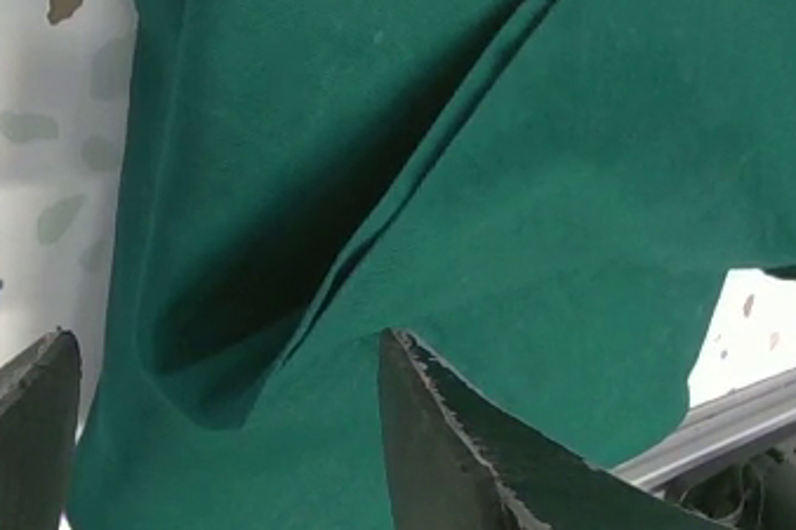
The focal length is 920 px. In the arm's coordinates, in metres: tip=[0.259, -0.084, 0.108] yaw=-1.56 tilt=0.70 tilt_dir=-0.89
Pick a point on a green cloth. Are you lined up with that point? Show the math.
Green cloth: at (498, 62)
Going straight down, the gripper lands at: (133, 252)
Error right in the picture ≈ 0.086 m
Error up in the picture ≈ 0.026 m
Picture right, in the arm's axes = (cos(yaw), sin(yaw)) = (cos(-1.56), sin(-1.56)) = (0.011, -1.000)
Picture up, in the arm's axes = (-sin(yaw), cos(yaw)) = (1.000, 0.011)
Move = error right × picture right + error up × picture up = 0.086 × (0.011, -1.000) + 0.026 × (1.000, 0.011) = (0.027, -0.086) m
Target = tip + move = (0.259, -0.084) + (0.027, -0.086) = (0.286, -0.170) m
Distance to move = √(0.027² + (-0.086)²) = 0.090 m
Lined up (within 0.02 m)? 0.090 ≥ 0.02, so no
